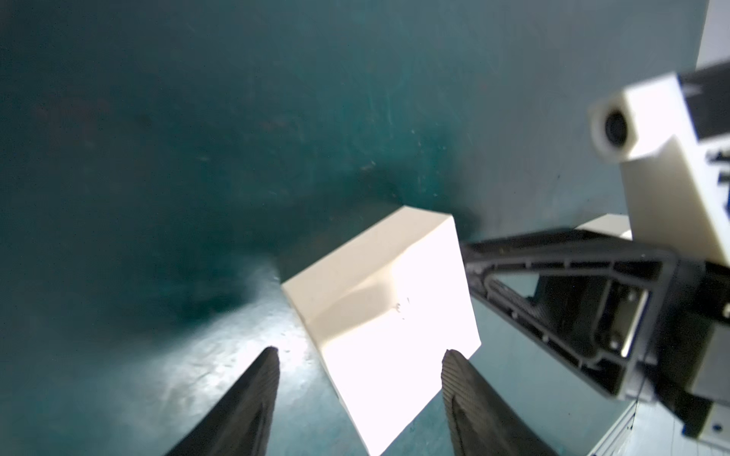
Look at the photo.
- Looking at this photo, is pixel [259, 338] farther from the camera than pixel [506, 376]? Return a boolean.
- false
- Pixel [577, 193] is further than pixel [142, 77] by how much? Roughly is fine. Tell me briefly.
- Relative to the camera, pixel [577, 193] is deeper than pixel [142, 77] by 17 centimetres.
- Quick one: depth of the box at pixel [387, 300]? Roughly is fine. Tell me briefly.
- Measured from the camera, the box at pixel [387, 300] is 10 centimetres away.
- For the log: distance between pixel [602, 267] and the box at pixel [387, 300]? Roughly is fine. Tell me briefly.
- The straight-line distance between pixel [602, 267] and the box at pixel [387, 300] is 10 centimetres.
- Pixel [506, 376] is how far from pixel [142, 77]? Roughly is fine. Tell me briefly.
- Pixel [506, 376] lies at a distance from pixel [142, 77] of about 31 centimetres.
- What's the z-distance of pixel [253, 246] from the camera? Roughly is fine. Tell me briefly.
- Along the camera's viewing axis, pixel [253, 246] is 11 centimetres out.
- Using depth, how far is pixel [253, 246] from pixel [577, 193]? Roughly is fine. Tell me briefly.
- Pixel [253, 246] and pixel [577, 193] are 31 centimetres apart.
